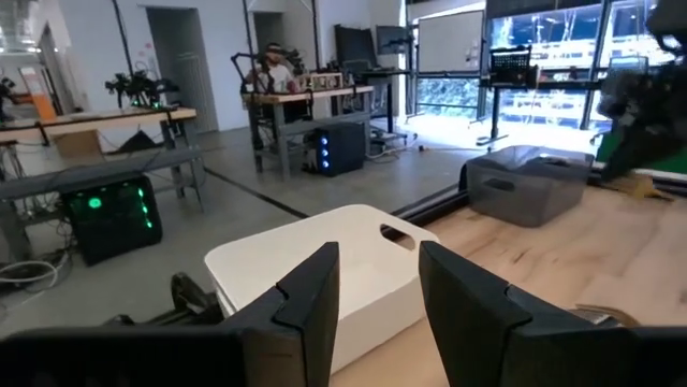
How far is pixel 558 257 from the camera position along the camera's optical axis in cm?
44.3

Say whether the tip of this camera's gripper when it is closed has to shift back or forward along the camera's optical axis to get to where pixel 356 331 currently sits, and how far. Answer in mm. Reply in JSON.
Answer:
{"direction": "forward", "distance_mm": 181}

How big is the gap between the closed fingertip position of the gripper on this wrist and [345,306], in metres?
0.28

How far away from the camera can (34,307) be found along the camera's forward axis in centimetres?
178.2

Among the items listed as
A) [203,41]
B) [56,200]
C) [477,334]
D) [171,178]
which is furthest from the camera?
[203,41]

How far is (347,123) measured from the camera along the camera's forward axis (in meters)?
3.53

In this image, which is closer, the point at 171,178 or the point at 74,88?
the point at 171,178

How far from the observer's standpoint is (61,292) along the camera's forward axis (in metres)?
1.89

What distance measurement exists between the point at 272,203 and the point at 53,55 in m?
3.31

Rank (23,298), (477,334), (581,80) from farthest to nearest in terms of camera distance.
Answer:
1. (581,80)
2. (23,298)
3. (477,334)

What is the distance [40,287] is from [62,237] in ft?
1.97

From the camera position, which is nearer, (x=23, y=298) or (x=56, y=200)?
(x=23, y=298)

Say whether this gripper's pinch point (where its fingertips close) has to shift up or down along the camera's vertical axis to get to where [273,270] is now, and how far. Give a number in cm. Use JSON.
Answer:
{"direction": "down", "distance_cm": 6.1}

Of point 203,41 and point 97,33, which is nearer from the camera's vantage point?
point 97,33

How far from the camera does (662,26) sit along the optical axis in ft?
1.20

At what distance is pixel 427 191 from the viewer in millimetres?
2969

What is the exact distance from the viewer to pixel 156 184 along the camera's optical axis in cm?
286.7

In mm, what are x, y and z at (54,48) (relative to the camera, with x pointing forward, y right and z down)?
(3903, -3320, -1674)

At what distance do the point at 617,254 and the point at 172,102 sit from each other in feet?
10.03

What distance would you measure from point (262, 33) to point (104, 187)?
3.37 m

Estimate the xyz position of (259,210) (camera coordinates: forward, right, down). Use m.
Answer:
(2.849, -0.719, 0.109)

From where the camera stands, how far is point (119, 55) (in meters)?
4.10

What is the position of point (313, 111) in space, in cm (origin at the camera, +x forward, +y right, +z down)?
(362.9, -34.5, -89.0)

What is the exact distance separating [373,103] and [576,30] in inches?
89.67

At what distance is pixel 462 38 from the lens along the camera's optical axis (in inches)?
172.77

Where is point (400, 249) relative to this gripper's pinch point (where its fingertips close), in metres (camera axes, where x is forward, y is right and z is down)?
(0.276, 0.049, 0.040)

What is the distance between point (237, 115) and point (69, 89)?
1962 mm
